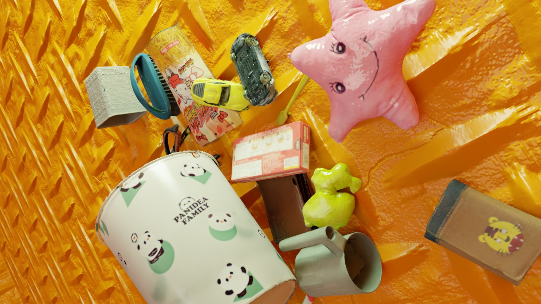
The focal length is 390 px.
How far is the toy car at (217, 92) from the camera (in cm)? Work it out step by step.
Edge pixels: (190, 92), (250, 103)
Physical size ≈ 10.2 cm
Size in the image = sqrt((250 - 190)^2 + (103 - 92)^2) = 61 px
Depth = focal length * physical size / size in the image = 390 * 10.2 / 61 = 65.2 cm
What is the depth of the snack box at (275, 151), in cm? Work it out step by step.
Edge pixels: (232, 159), (309, 145)
Physical size ≈ 12.6 cm
Size in the image = sqrt((309 - 232)^2 + (159 - 145)^2) = 78 px
Depth = focal length * physical size / size in the image = 390 * 12.6 / 78 = 63.0 cm
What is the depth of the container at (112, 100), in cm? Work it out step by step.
Edge pixels: (107, 66), (123, 125)
Physical size ≈ 13.4 cm
Size in the image = sqrt((123 - 107)^2 + (125 - 66)^2) = 61 px
Depth = focal length * physical size / size in the image = 390 * 13.4 / 61 = 85.7 cm
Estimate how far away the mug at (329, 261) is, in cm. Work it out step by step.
Edge pixels: (280, 249), (377, 249)
Physical size ≈ 14.2 cm
Size in the image = 377 - 280 = 97 px
Depth = focal length * physical size / size in the image = 390 * 14.2 / 97 = 57.1 cm
